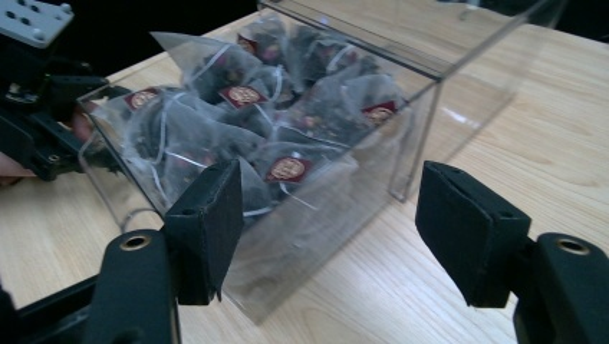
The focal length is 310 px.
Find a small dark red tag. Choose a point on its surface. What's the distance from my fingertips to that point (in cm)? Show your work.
Where the fingertips would meet: pixel (328, 190), depth ≈ 11.2 cm
Small dark red tag: pixel (290, 168), depth ≈ 15.2 cm
Forward = object depth − fingertip depth = 15.2 − 11.2 = 4.0 cm
Right of the fingertips ≈ -1.5 cm
Down from the fingertips ≈ -0.8 cm
Straight-line distance = √(forward² + right² + down²) = √(4.0² + (-1.5)² + (-0.8)²) = 4.3 cm
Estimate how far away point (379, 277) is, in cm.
20.1
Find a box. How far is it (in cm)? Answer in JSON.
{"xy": [453, 48], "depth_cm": 33.7}
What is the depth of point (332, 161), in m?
0.15
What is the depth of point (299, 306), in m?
0.19
